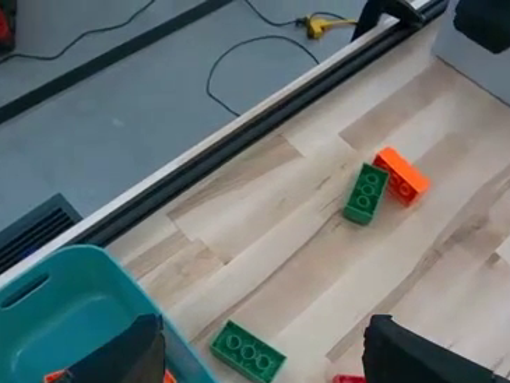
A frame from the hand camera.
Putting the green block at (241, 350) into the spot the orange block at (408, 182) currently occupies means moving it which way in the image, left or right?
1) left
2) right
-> 2)
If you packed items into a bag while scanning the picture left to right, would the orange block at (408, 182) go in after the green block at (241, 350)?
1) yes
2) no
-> 1)
